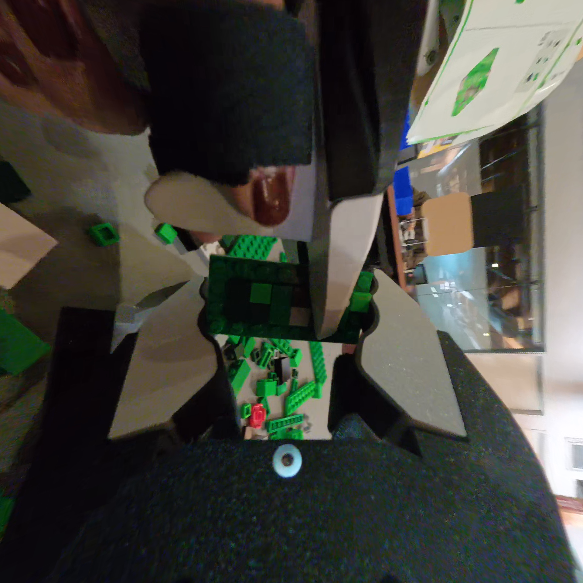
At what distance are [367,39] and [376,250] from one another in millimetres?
1732

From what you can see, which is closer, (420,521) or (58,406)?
(420,521)

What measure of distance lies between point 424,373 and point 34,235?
0.125 metres

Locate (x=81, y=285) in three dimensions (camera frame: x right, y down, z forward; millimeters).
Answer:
(-78, -2, 91)

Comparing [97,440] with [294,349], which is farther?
[294,349]

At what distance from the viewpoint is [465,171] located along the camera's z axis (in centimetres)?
313.3

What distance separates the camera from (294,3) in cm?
5.2

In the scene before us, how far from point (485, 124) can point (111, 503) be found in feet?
1.647

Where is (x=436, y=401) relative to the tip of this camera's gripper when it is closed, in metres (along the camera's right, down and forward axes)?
(0.040, 0.039, -0.079)

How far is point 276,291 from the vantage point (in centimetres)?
9.4

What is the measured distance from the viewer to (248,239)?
0.604ft

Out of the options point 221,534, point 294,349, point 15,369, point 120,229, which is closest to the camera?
point 221,534

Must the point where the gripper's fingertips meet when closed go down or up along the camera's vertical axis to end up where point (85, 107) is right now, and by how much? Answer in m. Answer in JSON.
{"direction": "up", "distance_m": 0.035}

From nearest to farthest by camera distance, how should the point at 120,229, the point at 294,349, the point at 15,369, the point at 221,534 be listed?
the point at 221,534 → the point at 15,369 → the point at 120,229 → the point at 294,349

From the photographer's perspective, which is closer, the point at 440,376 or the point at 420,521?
the point at 420,521

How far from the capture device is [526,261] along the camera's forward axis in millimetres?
3096

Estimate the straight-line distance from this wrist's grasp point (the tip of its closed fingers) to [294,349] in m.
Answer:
0.121

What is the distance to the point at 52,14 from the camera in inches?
1.81

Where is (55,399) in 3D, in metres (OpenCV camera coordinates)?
(-0.076, 0.035, 0.079)

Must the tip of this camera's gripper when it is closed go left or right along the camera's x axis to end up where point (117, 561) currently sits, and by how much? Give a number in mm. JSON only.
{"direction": "left", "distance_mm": 26}

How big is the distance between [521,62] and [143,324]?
0.462 m

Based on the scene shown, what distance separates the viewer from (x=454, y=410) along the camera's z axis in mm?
63

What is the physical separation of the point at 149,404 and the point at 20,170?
0.087m

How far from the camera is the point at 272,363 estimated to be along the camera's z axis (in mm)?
204

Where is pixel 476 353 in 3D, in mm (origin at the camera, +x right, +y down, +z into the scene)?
(2632, 889, 3484)

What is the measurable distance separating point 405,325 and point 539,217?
4.182 m

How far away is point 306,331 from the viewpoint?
99mm
